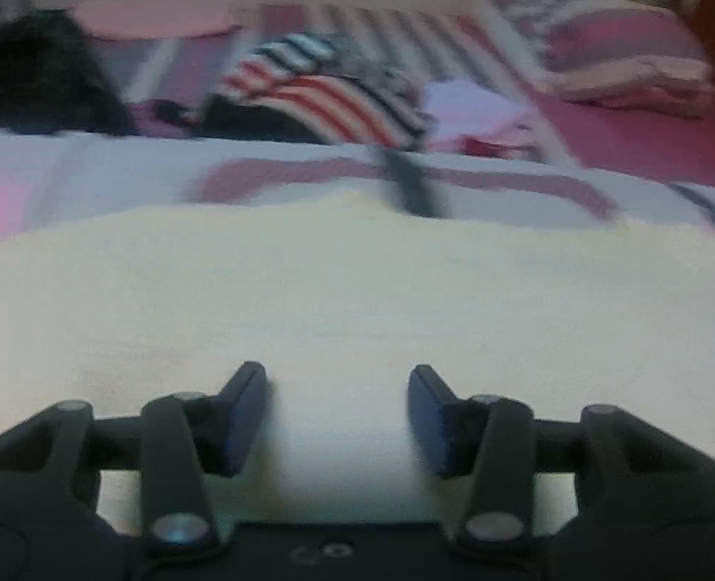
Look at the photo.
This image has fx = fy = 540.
Pixel (633, 60) appears at a camera distance of 1.071 m.
Of pixel (159, 352) and pixel (102, 233), the one farther from the camera is pixel (102, 233).
Pixel (701, 3) has a depth from the camera of 1.216 m.
The distance from pixel (102, 233) to pixel (518, 251) is 0.197 m.
